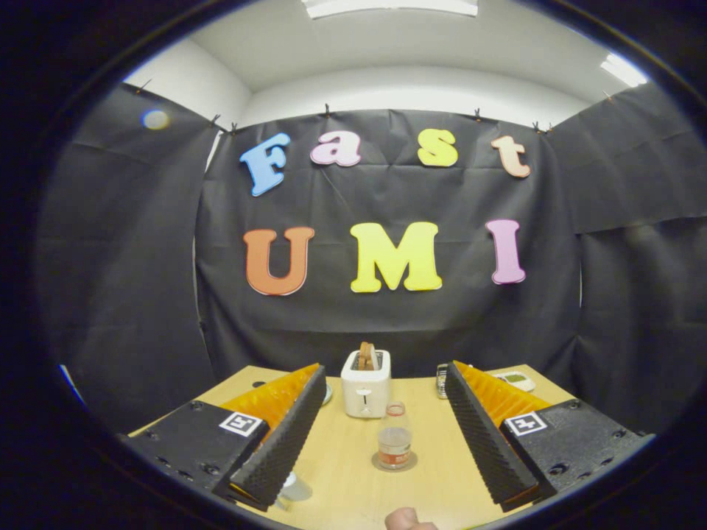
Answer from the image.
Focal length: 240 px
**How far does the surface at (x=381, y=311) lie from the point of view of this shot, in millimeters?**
Estimated at 837 mm.

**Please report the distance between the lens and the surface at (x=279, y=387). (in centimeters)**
About 10.5 cm from the camera.

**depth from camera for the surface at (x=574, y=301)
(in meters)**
The surface at (x=574, y=301) sits about 0.721 m away.

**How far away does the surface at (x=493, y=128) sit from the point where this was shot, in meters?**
Depth: 0.904 m.

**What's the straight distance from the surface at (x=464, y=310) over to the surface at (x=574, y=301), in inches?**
Best guess: 22.5 in.

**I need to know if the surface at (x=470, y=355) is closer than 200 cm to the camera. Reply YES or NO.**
YES.

